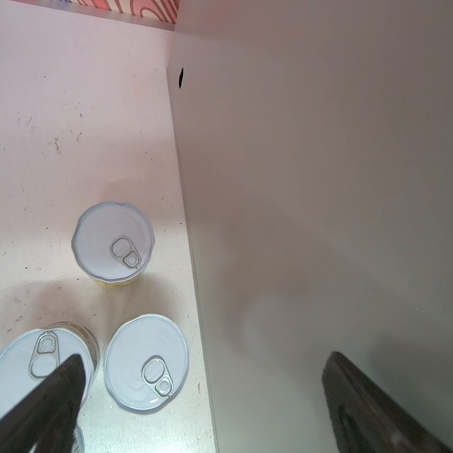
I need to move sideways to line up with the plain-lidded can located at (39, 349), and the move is 129 mm left.
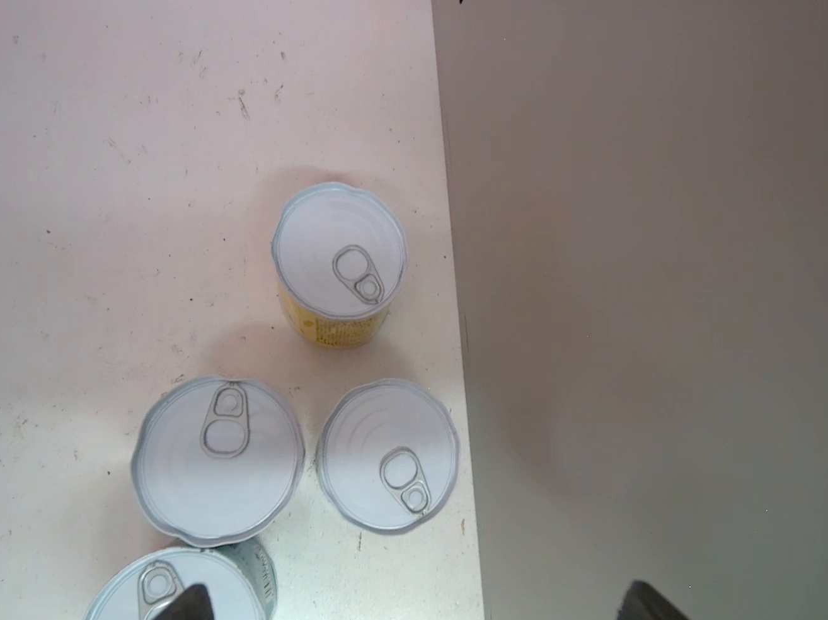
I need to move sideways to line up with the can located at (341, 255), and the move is 37 mm left.
